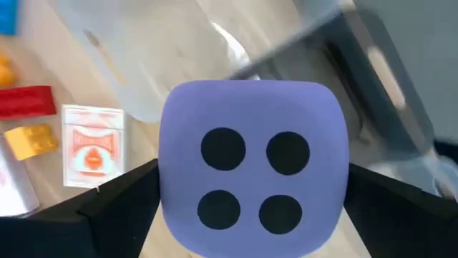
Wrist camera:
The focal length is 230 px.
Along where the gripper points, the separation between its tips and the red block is 144 mm.
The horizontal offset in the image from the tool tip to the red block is 226 mm to the left.
